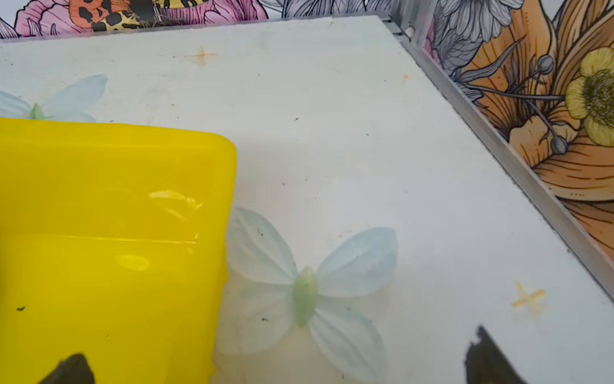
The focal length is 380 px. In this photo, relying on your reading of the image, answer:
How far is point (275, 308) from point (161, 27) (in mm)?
337

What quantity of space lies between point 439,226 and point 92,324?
0.204 metres

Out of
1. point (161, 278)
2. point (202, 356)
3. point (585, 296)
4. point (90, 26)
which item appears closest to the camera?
point (202, 356)

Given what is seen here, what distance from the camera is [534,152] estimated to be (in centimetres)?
35.5

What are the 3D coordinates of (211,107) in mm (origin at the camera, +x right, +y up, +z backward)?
(-79, 65, -301)

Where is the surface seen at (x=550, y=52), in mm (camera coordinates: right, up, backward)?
(200, 109, -322)

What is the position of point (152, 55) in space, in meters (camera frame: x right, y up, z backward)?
(-0.147, 0.121, -0.338)

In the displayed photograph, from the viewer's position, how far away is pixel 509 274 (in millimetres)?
235

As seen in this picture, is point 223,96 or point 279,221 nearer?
point 279,221

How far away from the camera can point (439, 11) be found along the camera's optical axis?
0.441m

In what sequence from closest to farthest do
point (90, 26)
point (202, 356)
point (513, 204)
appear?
point (202, 356), point (513, 204), point (90, 26)

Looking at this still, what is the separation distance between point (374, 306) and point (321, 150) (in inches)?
4.47

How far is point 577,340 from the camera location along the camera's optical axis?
21.5 centimetres

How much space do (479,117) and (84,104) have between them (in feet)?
1.229

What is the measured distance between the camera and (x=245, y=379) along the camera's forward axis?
18.3 centimetres

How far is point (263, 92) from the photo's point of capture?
0.318m

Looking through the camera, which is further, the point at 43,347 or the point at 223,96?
the point at 223,96

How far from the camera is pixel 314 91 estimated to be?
32.6cm

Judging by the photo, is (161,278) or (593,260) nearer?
(161,278)

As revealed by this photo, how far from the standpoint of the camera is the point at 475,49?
39.9cm

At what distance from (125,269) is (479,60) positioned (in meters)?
0.377

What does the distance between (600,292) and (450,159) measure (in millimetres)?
111

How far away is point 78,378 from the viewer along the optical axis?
8.6 centimetres
